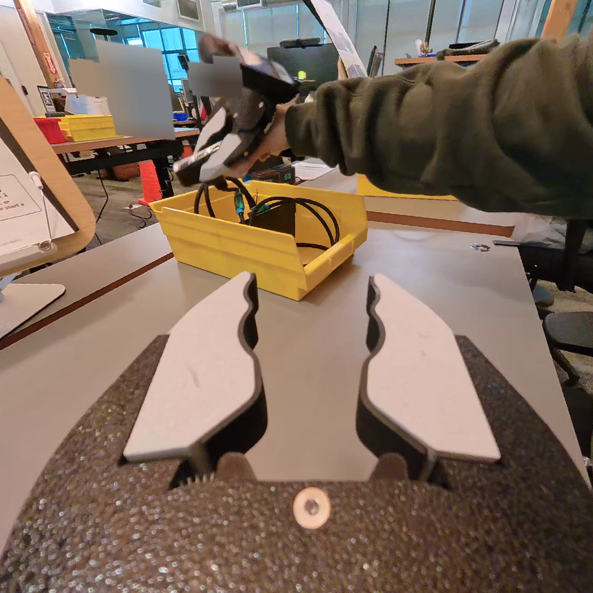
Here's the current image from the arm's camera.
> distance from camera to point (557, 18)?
2572 millimetres.
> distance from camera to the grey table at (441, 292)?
430 millimetres.
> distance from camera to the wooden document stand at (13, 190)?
357 millimetres.
